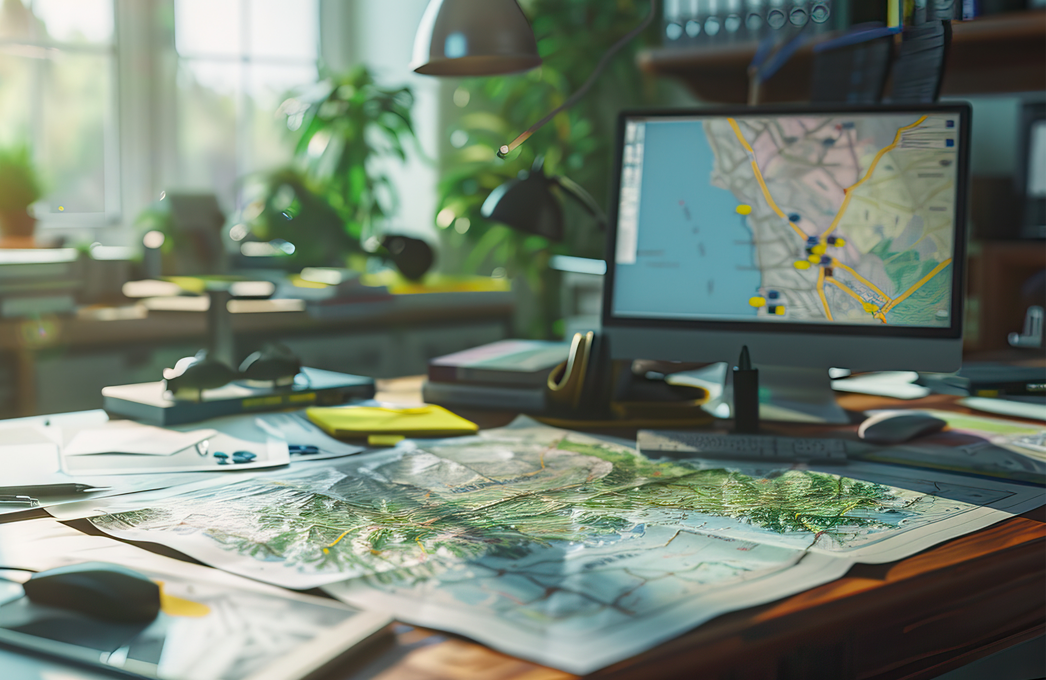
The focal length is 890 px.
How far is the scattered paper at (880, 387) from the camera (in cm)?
150.7
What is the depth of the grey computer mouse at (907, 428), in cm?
110.5
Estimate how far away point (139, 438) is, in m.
1.039
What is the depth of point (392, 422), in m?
1.128
